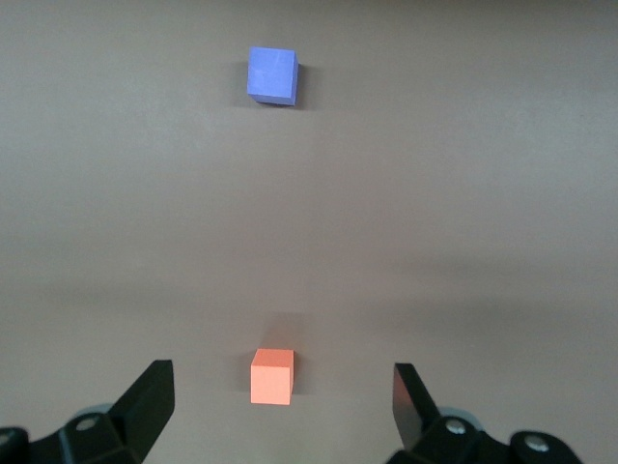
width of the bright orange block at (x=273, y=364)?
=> about 6.4cm
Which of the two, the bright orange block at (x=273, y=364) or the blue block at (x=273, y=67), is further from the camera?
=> the bright orange block
